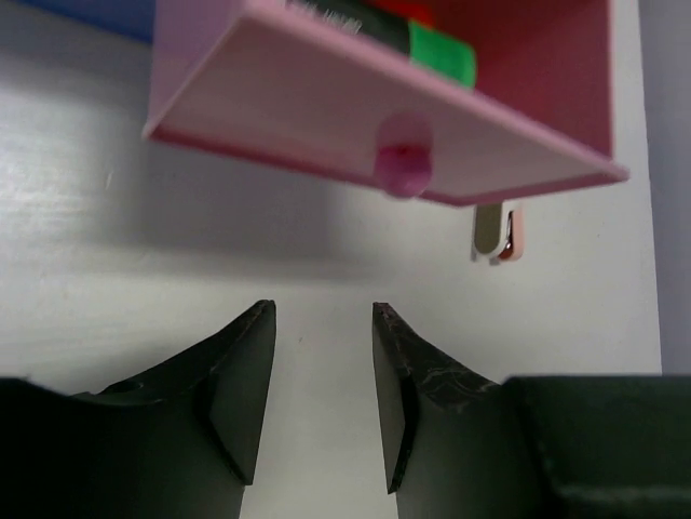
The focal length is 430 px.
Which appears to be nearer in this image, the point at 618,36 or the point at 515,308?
the point at 515,308

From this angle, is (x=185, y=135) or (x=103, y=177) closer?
(x=185, y=135)

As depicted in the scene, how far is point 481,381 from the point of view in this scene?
0.08m

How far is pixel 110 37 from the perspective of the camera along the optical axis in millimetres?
197

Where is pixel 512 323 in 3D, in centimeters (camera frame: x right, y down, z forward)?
(15.9, 5.5, 38.3)

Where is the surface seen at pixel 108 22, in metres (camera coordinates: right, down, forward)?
(-0.100, -0.105, 0.183)

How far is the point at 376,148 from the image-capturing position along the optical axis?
13.7 cm

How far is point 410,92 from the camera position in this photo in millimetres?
95

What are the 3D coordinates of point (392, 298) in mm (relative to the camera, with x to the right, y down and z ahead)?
(38, 25, 296)

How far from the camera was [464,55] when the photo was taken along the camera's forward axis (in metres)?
0.16

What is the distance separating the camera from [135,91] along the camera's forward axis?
0.20 m

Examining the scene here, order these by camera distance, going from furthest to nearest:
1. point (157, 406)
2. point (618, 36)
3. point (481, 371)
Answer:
point (618, 36)
point (481, 371)
point (157, 406)

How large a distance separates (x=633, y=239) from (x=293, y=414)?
55.0 cm

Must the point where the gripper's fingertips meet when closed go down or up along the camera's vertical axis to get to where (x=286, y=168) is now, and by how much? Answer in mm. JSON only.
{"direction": "up", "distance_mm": 53}

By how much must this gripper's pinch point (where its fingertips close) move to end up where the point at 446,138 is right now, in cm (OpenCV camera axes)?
(3.7, -5.3, -2.5)

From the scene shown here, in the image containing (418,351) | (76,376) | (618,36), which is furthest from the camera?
(618,36)

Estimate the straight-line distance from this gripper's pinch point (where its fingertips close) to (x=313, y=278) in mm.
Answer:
109

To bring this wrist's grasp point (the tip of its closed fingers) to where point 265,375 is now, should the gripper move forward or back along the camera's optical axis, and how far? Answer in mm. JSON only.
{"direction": "back", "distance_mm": 23}

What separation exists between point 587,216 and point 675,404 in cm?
53.2

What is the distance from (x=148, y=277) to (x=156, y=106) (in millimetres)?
105

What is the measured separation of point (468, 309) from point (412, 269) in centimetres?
7.1

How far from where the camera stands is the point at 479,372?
351mm

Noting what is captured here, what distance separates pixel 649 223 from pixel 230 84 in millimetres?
704

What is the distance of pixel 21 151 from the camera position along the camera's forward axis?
174 mm

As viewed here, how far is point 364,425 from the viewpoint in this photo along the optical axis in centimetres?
27.5

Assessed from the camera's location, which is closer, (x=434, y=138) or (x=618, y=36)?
(x=434, y=138)

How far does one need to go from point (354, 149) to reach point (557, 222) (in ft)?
1.25
